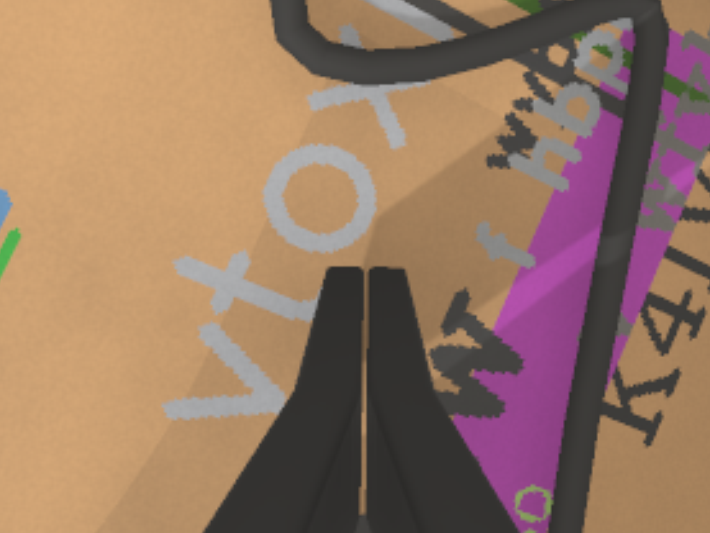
Q: How far from the camera would you say the spot at pixel [147, 37] is? Report lengths in metres. Number only.
A: 0.102
Q: How far from the camera would you say the spot at pixel [560, 334] is? Report lengths in metres. Number only.
A: 0.128
Q: How far from the camera would you say the spot at pixel [34, 306] is? Report lengths in metres. Number only.
A: 0.107
Q: How far from the camera would you say the spot at pixel [672, 160] is? Report lengths in metres. Number only.
A: 0.127
Q: How far from the camera would you say the spot at pixel [431, 6] is? Report lengths in metres. Number only.
A: 0.111
